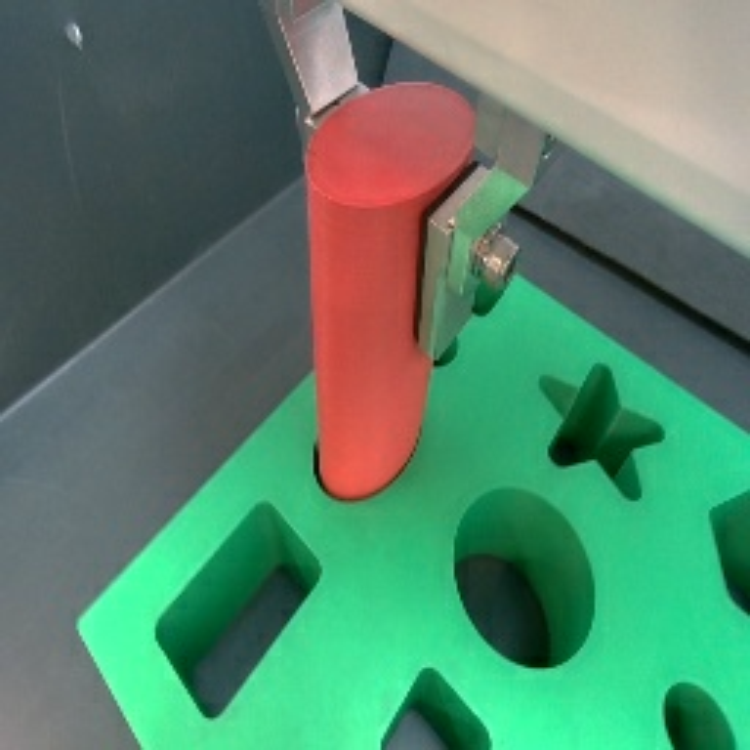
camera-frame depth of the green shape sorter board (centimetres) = 19.6
